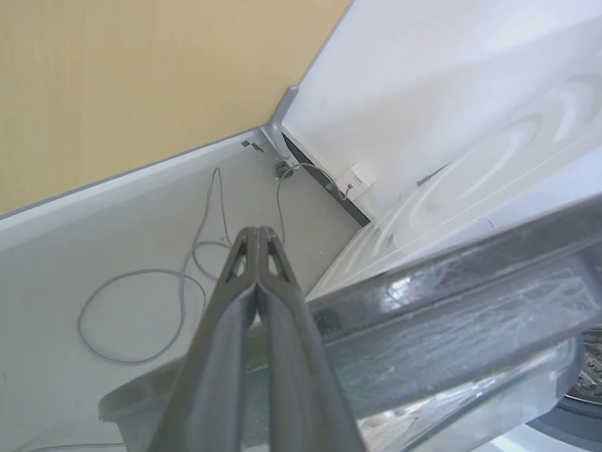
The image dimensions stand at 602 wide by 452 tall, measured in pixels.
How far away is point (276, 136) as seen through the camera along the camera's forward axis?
113.9 centimetres

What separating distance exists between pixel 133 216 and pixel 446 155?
2.926 ft

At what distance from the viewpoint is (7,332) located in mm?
495

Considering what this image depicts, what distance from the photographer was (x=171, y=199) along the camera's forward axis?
0.839 m

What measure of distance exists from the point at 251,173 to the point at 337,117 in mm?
350

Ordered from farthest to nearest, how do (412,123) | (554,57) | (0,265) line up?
(412,123) → (554,57) → (0,265)

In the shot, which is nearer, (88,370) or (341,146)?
(88,370)

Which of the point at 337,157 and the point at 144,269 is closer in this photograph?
the point at 144,269

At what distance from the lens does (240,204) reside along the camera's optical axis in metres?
0.959

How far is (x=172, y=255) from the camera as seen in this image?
753mm

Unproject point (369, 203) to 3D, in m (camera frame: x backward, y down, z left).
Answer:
(-1.126, -0.080, -0.240)

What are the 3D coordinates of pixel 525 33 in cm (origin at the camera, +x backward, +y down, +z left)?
(-71.2, -43.4, -50.7)

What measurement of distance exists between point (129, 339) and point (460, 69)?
102.2cm

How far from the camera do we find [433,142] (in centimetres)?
93.0

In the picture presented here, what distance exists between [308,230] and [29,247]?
767mm

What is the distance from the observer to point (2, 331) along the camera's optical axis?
1.609 ft

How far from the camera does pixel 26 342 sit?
504 millimetres

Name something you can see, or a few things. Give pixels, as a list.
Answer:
- washing machine door (459, 313)
- looped cable (145, 301)
